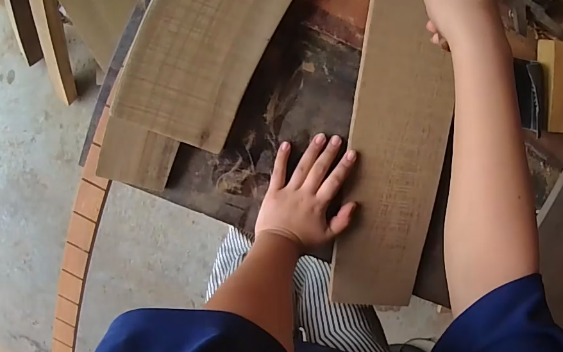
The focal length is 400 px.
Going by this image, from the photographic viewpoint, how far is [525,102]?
0.464 meters

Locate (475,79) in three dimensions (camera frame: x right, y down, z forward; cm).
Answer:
(14.7, -8.2, 27.8)

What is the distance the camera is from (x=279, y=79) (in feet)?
1.573

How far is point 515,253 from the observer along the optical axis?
26.6cm

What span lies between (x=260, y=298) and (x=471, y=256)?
0.585 ft

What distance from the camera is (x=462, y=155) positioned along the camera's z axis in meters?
0.302

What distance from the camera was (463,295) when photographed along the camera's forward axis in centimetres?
29.9

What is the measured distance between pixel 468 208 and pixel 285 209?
0.788ft

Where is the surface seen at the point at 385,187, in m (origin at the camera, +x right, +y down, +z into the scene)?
(0.133, 0.014, 0.494)

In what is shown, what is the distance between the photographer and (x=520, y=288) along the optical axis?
0.257 m

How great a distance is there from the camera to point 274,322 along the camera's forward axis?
297 millimetres

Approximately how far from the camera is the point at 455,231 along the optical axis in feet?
1.022

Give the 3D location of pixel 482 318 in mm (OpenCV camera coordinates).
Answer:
(158, 109, 266)

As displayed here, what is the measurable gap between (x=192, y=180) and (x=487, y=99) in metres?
0.365

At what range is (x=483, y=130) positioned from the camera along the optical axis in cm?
27.9
